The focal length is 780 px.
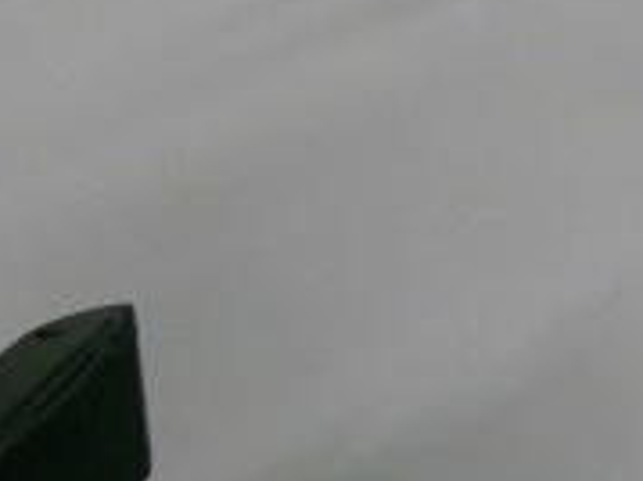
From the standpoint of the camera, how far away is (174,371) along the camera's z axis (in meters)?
0.145

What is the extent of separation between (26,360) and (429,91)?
12.7cm

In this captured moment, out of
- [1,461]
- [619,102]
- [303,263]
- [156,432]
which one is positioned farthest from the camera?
[619,102]

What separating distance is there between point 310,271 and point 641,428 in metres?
0.070

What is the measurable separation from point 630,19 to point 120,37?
128 mm

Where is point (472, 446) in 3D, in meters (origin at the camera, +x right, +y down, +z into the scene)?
(0.027, 0.036, 0.134)

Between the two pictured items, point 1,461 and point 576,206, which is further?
point 576,206

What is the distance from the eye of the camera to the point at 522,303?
0.493 feet

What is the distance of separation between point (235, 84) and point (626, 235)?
0.312 feet

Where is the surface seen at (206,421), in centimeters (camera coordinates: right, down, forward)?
(-2.0, 3.2, 13.9)

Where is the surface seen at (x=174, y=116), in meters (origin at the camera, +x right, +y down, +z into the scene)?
(-0.032, -0.028, 0.182)

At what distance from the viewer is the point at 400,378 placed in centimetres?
14.2

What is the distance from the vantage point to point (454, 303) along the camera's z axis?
5.94 inches

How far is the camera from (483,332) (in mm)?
147

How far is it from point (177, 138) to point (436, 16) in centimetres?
7.3

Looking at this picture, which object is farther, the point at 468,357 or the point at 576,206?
the point at 576,206

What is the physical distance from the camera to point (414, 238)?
0.160 meters

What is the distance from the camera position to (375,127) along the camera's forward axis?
0.585 feet

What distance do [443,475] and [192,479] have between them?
0.043 m

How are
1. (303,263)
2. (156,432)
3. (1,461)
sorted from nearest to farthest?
(1,461), (156,432), (303,263)

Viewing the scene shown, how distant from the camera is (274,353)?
146mm

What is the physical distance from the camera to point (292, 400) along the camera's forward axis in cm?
14.0

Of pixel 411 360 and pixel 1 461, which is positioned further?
pixel 411 360
